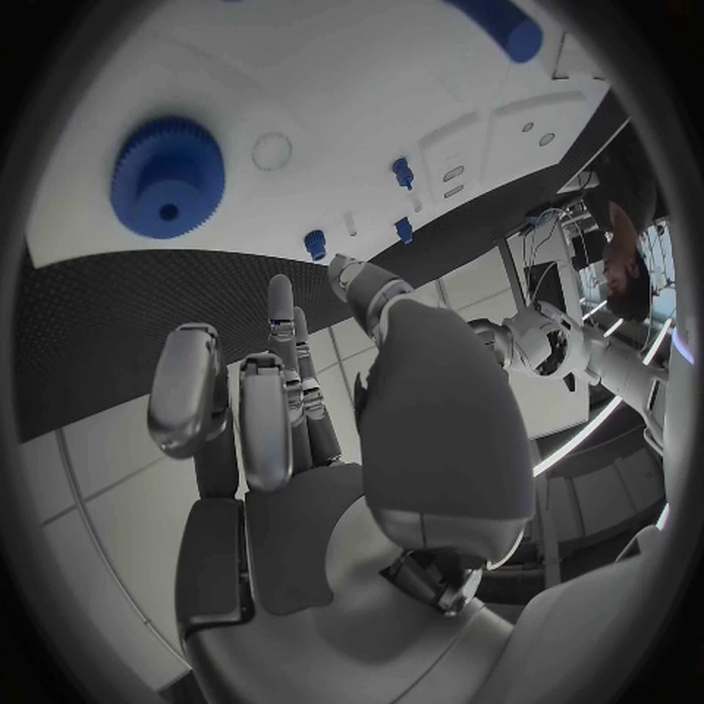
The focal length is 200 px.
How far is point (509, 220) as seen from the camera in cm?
42.0

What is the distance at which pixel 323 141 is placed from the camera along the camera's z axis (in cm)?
9.7

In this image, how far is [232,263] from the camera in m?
0.181

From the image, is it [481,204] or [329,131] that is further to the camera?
[481,204]

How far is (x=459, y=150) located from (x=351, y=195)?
0.108 meters

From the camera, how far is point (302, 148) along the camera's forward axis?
9.7cm

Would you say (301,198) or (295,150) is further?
(301,198)

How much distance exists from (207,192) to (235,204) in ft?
0.131

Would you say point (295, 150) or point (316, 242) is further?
point (316, 242)

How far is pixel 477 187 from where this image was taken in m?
0.193

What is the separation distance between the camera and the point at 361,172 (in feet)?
0.447

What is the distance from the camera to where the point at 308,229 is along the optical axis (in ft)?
0.603

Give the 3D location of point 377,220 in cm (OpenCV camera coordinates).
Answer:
(3.8, -13.0, 22.3)

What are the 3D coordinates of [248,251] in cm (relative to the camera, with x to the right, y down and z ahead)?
(-9.9, -8.2, 17.6)

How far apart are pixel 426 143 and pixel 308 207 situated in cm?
10.8

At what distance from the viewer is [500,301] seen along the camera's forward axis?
1079 millimetres

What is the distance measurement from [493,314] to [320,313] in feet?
3.958

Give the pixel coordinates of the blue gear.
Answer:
(167,173)
